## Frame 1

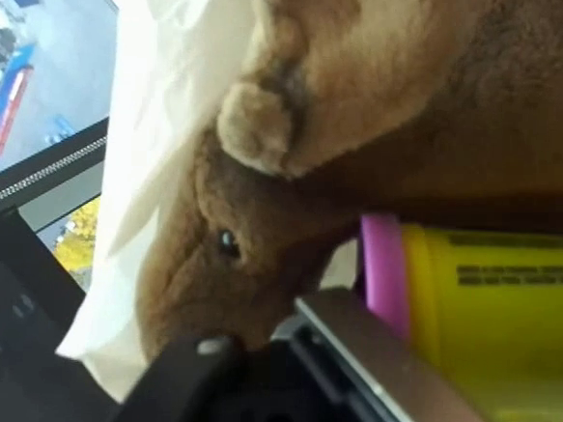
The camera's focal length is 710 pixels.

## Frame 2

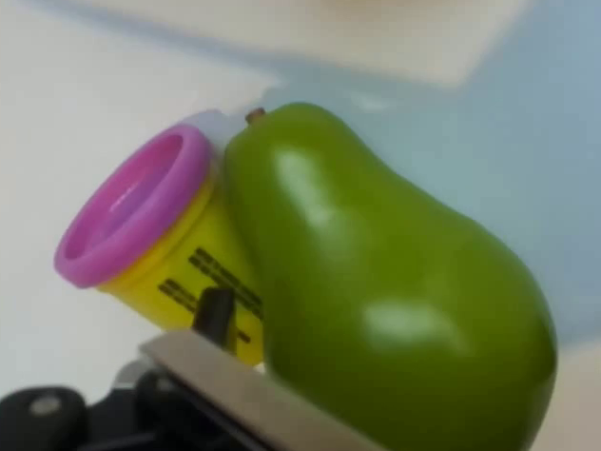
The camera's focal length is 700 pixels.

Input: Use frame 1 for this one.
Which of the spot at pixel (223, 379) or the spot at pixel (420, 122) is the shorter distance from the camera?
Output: the spot at pixel (223, 379)
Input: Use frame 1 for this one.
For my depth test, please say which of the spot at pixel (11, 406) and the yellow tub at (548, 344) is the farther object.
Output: the spot at pixel (11, 406)
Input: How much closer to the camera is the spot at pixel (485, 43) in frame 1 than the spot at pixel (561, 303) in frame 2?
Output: 5.1 cm
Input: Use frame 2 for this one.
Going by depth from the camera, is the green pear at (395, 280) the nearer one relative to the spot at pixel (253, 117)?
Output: yes
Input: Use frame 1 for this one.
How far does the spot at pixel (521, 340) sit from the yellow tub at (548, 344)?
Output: 0.5 cm
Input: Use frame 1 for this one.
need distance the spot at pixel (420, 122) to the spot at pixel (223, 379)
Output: 6.3 cm
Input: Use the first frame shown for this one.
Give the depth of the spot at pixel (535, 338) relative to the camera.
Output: 12.8 cm
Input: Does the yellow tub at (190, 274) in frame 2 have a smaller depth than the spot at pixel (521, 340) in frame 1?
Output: no
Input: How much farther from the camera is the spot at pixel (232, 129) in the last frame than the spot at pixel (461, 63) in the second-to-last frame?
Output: 5.5 cm
